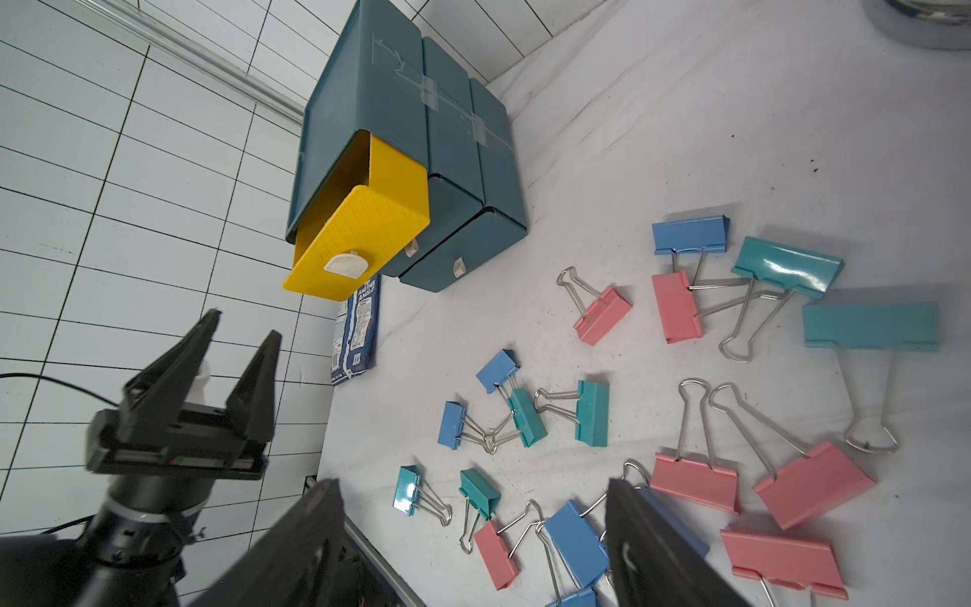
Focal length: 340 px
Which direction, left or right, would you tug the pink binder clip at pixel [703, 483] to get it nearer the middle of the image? left
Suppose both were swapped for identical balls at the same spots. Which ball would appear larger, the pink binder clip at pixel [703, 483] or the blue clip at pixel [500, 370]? the pink binder clip
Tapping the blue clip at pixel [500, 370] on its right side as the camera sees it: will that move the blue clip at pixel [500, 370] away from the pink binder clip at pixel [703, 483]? yes
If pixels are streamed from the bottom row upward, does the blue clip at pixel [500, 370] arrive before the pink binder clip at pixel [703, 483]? no
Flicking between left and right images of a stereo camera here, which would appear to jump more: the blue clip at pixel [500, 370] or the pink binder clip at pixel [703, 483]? the pink binder clip
